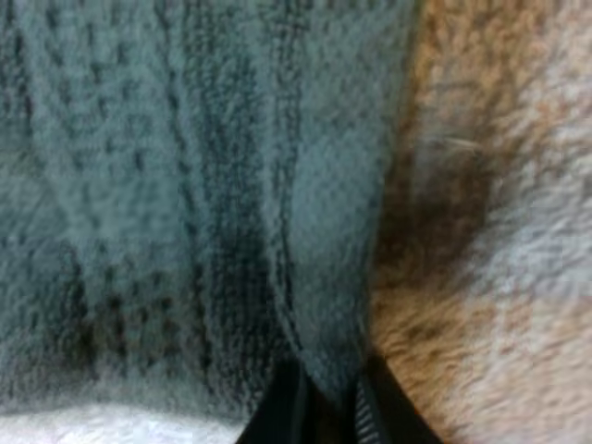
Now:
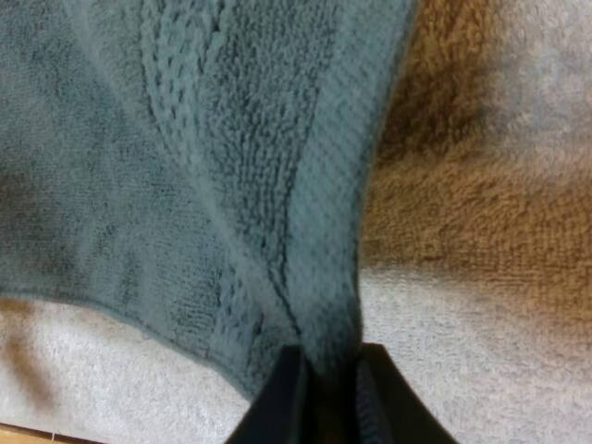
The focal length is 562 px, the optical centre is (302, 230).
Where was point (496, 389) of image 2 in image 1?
out of view
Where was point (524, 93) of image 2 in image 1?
[521, 206]
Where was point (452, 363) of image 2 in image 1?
out of view
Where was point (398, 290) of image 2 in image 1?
out of view
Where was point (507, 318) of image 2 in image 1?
out of view
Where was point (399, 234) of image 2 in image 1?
hidden
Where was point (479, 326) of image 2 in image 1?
out of view
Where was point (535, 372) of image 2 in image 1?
out of view
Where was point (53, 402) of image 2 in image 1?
out of view
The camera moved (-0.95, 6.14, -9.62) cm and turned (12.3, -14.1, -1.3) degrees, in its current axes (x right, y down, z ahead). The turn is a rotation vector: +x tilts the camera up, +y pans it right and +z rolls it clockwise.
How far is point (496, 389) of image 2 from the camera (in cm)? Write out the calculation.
Same point in image 1: out of view, so can't triangulate
Depth ≈ 21.2 cm
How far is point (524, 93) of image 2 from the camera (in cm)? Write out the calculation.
Same point in image 1: (521, 206)
Lens distortion: small
With the camera's turn undone = (521, 206) rotated by (-12.3, 14.1, 1.3) degrees = (706, 341)
Shift in y = 341 - 93 = 248 px
Pixels from centre = 341 - 230 = 111 px
Depth = (focal length · move down - pixels from centre · move ahead) / shift = (562 · 6.14 - 111 · (-9.62)) / 248 = (3450.68 - (-1067.82)) / 248 = 4518.5 / 248 = 18.2 cm
